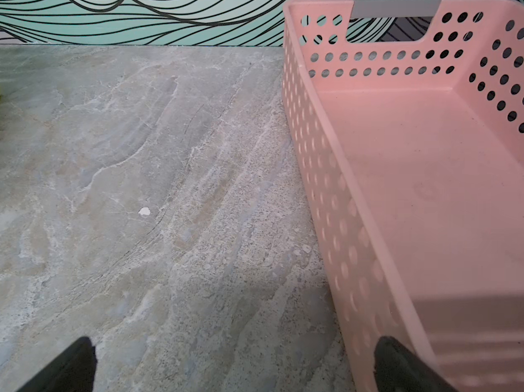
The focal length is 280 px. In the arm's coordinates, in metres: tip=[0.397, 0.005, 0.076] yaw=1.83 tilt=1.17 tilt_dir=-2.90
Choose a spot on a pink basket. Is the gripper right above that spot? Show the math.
Pink basket: at (452, 207)
Where the gripper would land: (228, 390)
Gap right in the picture: about 0.170 m
Gap up in the picture: about 0.111 m
Picture right, in the arm's axes = (cos(yaw), sin(yaw)) = (cos(1.83), sin(1.83)) = (-0.256, 0.967)
Picture up, in the arm's axes = (-sin(yaw), cos(yaw)) = (-0.967, -0.256)
Move = gap right * picture right + gap up * picture up = 0.170 * (-0.256, 0.967) + 0.111 * (-0.967, -0.256) = (-0.151, 0.136) m
Target = tip + move = (0.397, 0.005) + (-0.151, 0.136) = (0.246, 0.141) m
Distance to move = sqrt((-0.151)^2 + 0.136^2) = 0.203 m
Lined up (within 0.02 m)? 0.203 >= 0.02, so no
